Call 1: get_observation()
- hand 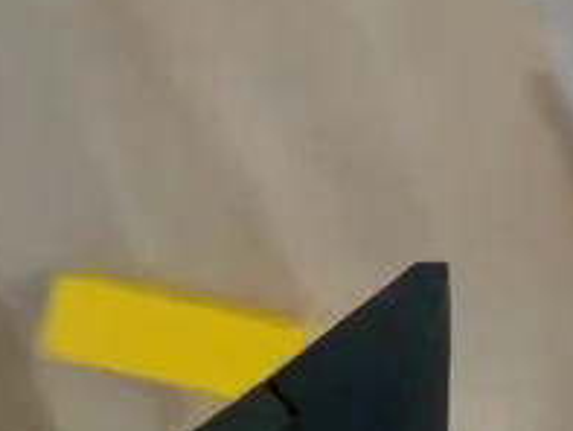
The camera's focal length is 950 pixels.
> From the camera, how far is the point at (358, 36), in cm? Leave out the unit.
29
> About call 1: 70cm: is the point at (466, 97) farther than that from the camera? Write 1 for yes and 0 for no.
0
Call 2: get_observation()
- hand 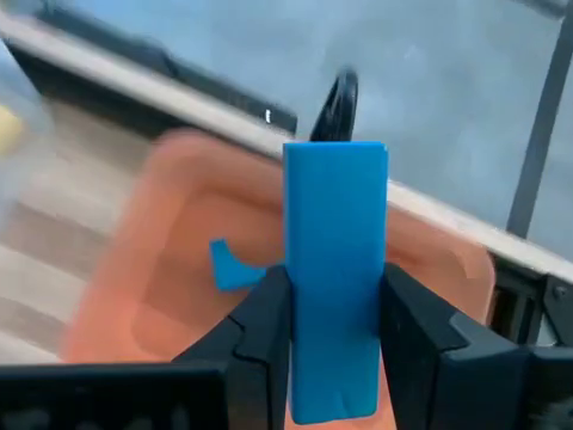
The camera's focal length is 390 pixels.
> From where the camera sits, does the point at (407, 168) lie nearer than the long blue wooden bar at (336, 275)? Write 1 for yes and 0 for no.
0
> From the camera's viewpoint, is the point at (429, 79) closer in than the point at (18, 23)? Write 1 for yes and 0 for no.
0
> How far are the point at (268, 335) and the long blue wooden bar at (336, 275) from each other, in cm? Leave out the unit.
3
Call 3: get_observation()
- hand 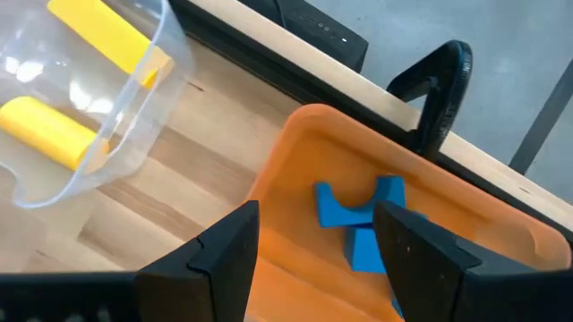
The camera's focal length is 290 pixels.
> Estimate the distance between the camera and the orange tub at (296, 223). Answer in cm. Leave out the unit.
24
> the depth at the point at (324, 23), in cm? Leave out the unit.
59
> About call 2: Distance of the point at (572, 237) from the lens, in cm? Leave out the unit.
103
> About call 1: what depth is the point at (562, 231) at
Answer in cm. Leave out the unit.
28
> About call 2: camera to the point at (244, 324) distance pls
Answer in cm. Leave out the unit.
7
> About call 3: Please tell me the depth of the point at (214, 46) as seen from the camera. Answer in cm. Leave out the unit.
23
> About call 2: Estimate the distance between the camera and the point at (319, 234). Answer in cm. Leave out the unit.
9
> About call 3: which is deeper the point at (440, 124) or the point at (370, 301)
point at (370, 301)
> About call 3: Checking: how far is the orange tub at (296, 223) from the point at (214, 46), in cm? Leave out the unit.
15
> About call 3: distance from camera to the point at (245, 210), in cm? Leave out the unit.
10
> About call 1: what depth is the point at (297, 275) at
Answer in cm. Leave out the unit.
30
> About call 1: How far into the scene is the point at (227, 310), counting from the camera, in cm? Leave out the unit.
30
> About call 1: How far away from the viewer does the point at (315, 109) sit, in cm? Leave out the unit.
30
